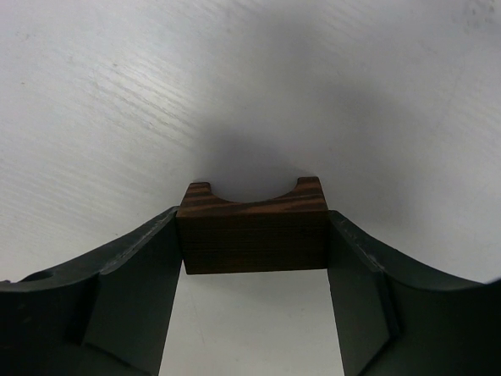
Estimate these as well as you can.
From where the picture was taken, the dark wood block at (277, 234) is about 13.4 centimetres away.
